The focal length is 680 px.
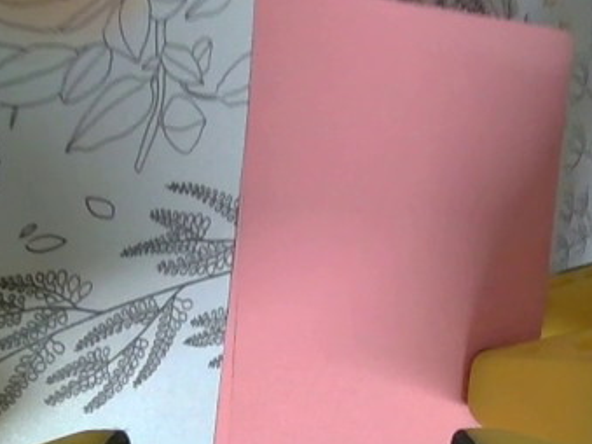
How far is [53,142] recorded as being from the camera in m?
0.10

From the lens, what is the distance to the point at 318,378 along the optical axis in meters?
0.14

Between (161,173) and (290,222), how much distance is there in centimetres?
3.1

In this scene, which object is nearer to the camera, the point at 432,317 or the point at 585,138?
the point at 432,317

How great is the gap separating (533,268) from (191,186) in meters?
0.10

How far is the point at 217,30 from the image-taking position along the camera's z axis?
0.389 feet

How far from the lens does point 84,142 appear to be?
0.10m

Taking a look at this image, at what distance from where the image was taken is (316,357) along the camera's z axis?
0.469 ft

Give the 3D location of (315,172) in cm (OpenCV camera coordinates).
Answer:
(0.4, -1.0, 13.6)

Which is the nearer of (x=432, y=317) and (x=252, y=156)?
(x=252, y=156)

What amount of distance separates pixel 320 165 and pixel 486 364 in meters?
0.06

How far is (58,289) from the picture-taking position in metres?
0.10

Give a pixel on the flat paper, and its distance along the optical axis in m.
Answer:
(395,280), 0.152 m

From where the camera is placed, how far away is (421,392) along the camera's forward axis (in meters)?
0.16

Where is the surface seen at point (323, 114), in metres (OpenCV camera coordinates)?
(0.006, -0.021, 0.136)

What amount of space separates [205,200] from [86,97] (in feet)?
0.10

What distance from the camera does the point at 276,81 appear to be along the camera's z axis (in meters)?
0.13

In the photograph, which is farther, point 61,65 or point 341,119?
point 341,119
